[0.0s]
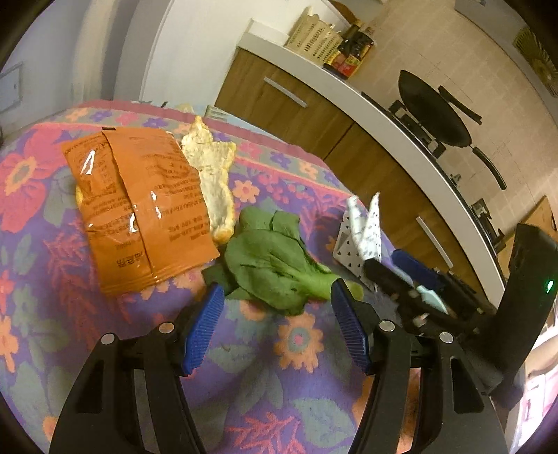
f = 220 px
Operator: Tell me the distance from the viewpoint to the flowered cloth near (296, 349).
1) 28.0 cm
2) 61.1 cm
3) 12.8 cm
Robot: 3) 12.8 cm
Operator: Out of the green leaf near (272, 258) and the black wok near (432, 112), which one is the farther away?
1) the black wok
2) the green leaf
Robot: 1) the black wok
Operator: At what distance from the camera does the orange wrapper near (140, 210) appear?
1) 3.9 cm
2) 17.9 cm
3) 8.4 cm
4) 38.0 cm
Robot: 3) 8.4 cm
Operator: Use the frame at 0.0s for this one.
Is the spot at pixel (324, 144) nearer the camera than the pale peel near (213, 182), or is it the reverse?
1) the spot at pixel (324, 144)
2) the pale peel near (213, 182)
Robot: 2) the pale peel near (213, 182)
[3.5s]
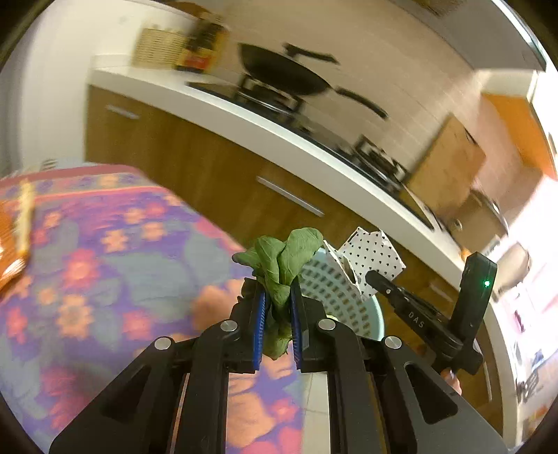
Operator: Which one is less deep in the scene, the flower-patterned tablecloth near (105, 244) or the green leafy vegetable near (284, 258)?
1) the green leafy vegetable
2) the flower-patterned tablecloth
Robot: 1) the green leafy vegetable
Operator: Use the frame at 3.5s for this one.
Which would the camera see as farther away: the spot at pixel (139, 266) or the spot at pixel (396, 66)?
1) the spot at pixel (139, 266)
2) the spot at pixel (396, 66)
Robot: 2) the spot at pixel (396, 66)
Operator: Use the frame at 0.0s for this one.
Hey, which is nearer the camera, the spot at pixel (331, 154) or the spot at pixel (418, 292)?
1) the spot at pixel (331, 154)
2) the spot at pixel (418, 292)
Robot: 2) the spot at pixel (418, 292)
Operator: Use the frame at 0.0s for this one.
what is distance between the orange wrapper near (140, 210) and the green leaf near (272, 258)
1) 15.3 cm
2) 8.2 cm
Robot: 2) 8.2 cm
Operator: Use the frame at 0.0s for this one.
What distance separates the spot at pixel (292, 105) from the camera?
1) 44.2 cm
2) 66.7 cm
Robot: 1) 44.2 cm
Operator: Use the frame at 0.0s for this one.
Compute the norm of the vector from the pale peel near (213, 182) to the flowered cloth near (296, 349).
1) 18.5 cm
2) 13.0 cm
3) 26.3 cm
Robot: 2) 13.0 cm
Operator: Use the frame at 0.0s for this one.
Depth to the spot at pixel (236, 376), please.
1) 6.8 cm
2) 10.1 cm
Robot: 2) 10.1 cm
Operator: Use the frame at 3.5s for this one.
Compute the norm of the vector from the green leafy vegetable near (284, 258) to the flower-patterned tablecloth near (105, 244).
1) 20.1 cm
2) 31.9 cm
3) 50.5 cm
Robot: 1) 20.1 cm
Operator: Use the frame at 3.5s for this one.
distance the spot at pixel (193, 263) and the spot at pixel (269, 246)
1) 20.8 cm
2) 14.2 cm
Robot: 2) 14.2 cm
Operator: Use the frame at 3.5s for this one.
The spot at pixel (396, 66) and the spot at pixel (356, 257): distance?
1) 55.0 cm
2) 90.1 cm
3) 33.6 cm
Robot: 2) 90.1 cm
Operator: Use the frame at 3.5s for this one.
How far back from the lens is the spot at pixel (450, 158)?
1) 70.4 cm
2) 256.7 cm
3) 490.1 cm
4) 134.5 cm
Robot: 1) 70.4 cm
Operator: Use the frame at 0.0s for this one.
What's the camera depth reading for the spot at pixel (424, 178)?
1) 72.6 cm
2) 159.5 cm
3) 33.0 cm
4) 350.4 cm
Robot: 3) 33.0 cm
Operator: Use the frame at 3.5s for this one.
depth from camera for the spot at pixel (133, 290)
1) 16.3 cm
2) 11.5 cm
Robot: 1) 16.3 cm
